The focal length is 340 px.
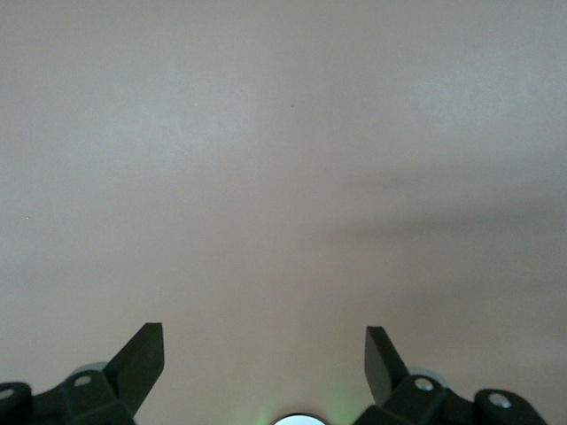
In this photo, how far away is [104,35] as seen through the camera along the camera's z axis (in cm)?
57.3

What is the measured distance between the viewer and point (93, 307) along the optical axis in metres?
0.67

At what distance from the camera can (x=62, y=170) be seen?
0.62 meters

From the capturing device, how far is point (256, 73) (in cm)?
58.0

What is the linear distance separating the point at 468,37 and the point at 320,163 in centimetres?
31.7

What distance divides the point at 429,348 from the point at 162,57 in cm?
72.8

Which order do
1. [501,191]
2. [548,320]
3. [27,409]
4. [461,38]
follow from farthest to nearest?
1. [548,320]
2. [501,191]
3. [461,38]
4. [27,409]

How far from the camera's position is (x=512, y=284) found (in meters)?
0.64

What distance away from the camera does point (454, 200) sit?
0.61m

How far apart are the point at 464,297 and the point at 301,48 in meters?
0.54

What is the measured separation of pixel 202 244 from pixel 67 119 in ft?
1.06

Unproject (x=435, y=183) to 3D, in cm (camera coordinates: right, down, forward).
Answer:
(26.6, -5.8, 60.9)

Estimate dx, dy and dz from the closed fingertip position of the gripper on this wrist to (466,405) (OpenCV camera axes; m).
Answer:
(0.065, -0.005, -0.061)

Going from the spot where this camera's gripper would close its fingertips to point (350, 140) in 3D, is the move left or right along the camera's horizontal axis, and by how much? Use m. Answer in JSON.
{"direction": "right", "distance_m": 0.122}

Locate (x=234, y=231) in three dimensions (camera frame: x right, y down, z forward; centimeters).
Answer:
(-9.6, 2.8, 63.3)

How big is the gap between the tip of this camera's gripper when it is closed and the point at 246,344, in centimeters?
55.2

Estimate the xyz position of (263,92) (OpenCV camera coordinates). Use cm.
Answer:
(-3.9, -21.2, 58.6)

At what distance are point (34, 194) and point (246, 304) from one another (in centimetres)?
44.2

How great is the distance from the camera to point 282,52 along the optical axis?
57.3 cm

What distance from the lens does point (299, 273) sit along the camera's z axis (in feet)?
2.12

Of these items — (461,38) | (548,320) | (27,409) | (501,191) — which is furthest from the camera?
(548,320)

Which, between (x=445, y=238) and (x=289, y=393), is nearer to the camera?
(x=445, y=238)

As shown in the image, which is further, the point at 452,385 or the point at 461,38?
the point at 452,385

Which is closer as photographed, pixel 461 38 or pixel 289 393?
pixel 461 38

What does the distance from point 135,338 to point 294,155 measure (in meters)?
0.50

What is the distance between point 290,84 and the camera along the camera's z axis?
582mm

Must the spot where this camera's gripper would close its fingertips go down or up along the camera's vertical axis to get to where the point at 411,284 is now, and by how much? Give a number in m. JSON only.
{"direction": "down", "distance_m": 0.067}
